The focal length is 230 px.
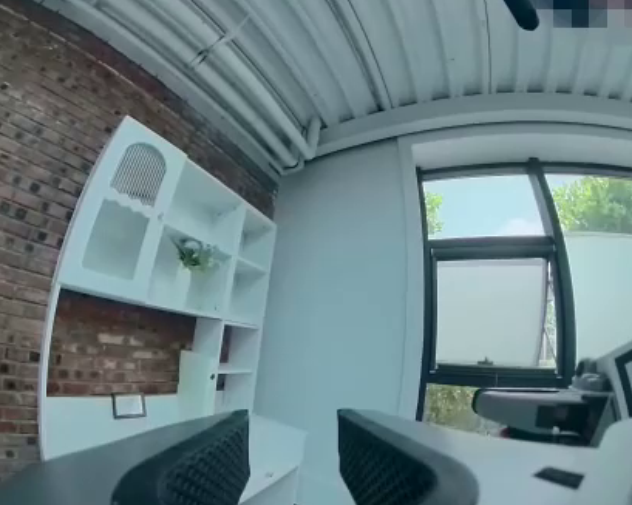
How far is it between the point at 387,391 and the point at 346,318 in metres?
0.493

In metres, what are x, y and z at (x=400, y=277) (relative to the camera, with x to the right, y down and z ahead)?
(0.509, 0.138, 1.363)

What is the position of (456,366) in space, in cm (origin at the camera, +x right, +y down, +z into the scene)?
(88.0, 66.3, 121.4)

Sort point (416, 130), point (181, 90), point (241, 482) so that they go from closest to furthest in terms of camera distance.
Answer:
1. point (241, 482)
2. point (181, 90)
3. point (416, 130)

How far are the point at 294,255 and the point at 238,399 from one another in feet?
3.567

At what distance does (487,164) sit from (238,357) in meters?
2.287

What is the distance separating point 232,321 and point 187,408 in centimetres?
48.9

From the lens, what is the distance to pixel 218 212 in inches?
52.33

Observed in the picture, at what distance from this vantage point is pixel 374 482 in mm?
57

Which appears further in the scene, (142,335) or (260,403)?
(260,403)

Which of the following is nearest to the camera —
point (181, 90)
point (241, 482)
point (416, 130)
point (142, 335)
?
point (241, 482)

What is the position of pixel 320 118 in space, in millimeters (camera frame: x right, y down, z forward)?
(54, -1157, 1928)

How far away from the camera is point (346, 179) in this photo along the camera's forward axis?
6.022 ft

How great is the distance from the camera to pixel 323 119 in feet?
6.230

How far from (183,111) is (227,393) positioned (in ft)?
5.945

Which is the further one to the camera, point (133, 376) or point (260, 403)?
point (260, 403)

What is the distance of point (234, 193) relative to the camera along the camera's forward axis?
120.6 cm

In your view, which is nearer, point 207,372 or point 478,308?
point 207,372

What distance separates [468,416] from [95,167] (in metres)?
2.295

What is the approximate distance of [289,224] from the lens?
192.9cm

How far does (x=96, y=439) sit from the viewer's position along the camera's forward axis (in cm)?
50.2

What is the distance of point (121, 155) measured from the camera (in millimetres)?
674

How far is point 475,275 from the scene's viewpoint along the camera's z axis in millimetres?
1484
